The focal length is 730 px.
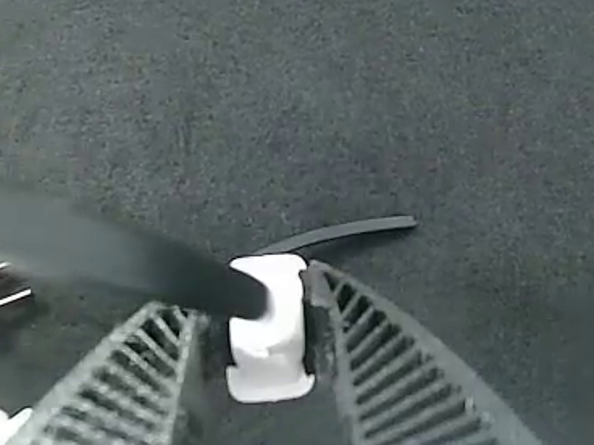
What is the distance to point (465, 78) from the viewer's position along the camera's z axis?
24.5 centimetres

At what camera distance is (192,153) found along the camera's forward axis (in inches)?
9.50

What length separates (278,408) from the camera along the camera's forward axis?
0.209m

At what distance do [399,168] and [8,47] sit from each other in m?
0.146

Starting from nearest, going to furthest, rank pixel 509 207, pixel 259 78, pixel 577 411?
1. pixel 577 411
2. pixel 509 207
3. pixel 259 78

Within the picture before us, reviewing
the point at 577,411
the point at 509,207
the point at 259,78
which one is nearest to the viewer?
the point at 577,411

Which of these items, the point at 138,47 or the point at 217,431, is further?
the point at 138,47

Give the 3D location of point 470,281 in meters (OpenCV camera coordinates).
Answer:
(0.052, 0.018, 0.218)

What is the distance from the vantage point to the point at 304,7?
10.30 inches

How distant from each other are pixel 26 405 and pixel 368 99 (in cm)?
14.1

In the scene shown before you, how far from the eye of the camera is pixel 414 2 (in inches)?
10.19

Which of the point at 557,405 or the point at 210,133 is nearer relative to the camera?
the point at 557,405

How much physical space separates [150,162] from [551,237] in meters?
0.129

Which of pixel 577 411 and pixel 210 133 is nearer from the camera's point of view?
pixel 577 411

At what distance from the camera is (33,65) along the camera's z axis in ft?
0.851

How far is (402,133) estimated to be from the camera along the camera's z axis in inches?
9.41

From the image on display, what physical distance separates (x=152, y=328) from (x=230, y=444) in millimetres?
102

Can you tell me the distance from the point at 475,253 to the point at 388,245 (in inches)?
1.04

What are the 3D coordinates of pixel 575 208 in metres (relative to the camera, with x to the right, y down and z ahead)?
(0.086, -0.004, 0.224)

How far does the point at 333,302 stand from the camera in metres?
0.121

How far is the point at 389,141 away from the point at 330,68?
3.5cm

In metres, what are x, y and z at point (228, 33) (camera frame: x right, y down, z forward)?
(-0.024, -0.068, 0.259)

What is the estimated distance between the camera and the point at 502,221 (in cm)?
22.5
